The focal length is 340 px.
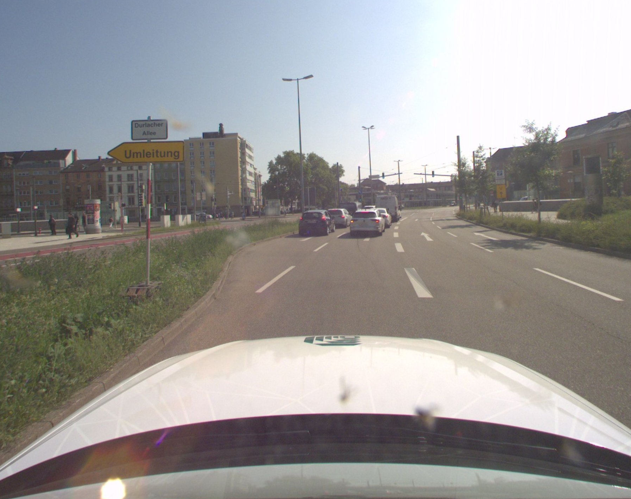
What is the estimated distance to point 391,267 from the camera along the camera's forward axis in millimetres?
8711

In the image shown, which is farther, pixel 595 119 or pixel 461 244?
pixel 595 119

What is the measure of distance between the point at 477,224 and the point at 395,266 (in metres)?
19.7

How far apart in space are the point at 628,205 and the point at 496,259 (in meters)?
23.0

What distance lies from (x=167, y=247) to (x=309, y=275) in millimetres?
6240

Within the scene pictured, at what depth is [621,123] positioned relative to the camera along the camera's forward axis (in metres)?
46.1

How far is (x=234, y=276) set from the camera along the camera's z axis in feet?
26.1

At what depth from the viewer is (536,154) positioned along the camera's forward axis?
51.3 feet

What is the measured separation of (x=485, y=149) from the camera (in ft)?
87.7

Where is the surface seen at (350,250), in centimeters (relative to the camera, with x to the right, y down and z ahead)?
(125, 0, 1225)

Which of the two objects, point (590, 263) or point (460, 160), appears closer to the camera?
point (590, 263)

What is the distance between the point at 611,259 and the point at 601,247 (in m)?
2.13

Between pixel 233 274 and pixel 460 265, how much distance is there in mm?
5662

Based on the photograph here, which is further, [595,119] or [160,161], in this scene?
[595,119]

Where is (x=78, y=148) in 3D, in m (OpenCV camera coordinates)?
(-3.65, -1.55, 5.27)

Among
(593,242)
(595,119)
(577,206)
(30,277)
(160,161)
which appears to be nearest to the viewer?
(160,161)

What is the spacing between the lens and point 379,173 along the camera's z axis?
1872 inches

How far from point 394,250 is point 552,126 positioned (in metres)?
10.2

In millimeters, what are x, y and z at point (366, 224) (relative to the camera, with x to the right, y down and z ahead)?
(2697, -1342, 17893)

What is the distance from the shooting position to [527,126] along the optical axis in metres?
15.6

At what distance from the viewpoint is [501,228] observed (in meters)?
20.4

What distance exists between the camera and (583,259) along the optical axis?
916 centimetres

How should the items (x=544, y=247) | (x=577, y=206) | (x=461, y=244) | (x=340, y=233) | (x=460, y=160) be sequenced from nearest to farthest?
(x=544, y=247) < (x=461, y=244) < (x=340, y=233) < (x=577, y=206) < (x=460, y=160)
